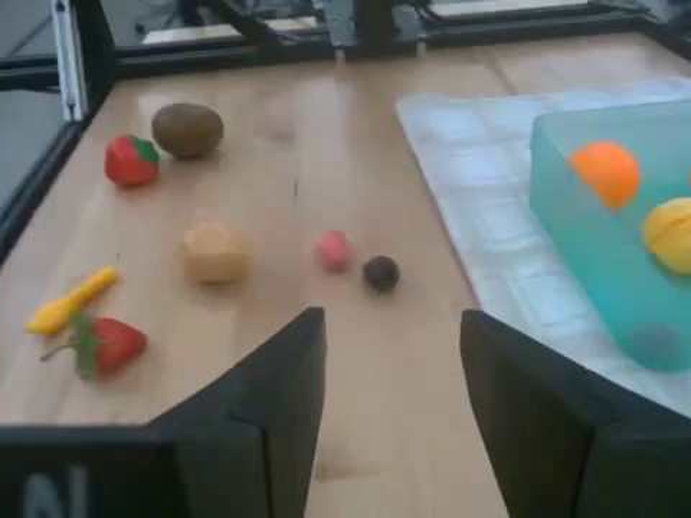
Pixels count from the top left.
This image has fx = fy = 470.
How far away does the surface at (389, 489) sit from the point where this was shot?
23 centimeters.

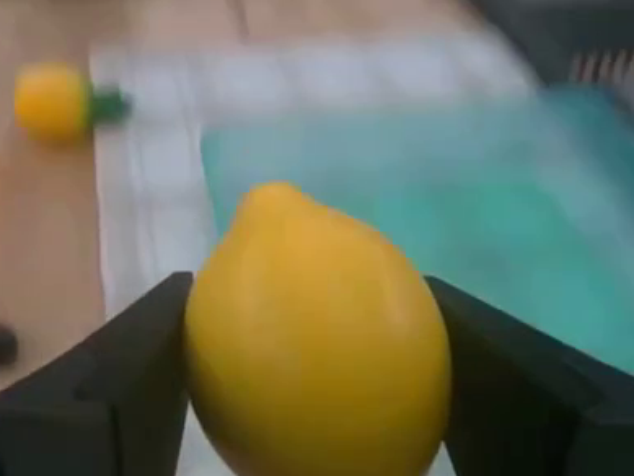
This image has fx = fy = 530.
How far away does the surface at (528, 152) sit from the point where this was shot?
40 centimeters.

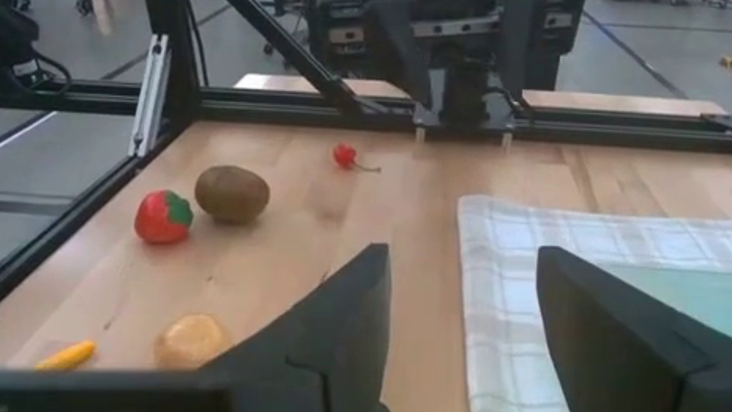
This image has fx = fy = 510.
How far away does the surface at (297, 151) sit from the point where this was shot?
60 centimeters.

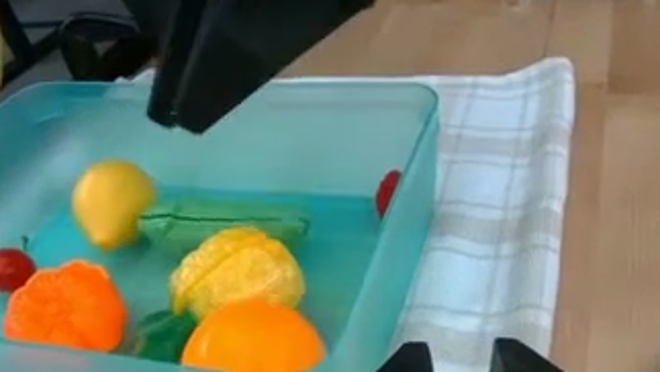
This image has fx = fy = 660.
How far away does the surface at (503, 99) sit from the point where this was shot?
43 centimeters.

